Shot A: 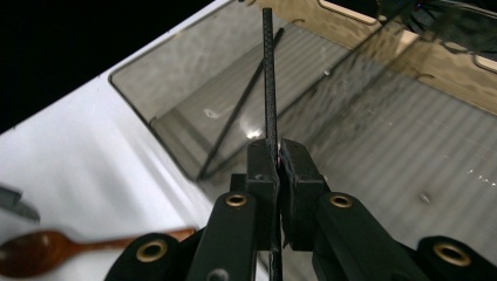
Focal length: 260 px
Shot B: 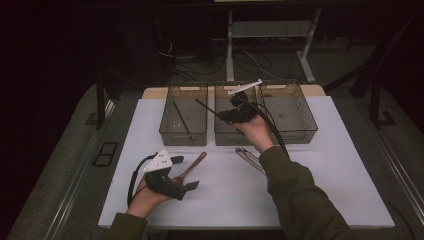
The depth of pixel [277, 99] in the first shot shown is 28.7 cm.
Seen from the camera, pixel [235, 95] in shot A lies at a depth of 30.2 cm.
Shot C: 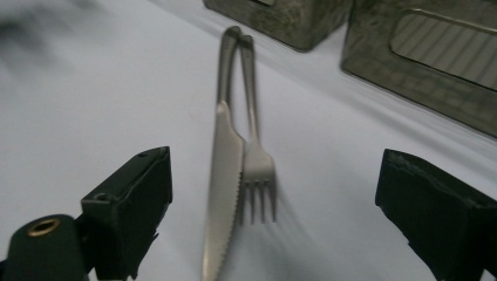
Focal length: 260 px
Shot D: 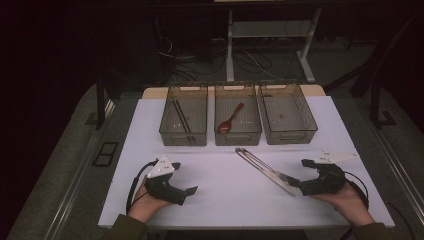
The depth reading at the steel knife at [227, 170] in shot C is 16.0 cm.
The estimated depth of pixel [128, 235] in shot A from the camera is 23.3 cm.
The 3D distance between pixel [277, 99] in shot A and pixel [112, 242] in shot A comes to 21.5 cm.
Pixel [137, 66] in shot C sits 24.3 cm from the camera.
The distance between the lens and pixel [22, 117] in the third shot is 21.9 cm.
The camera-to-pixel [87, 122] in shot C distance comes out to 20.7 cm.
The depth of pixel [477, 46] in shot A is 22.1 cm.
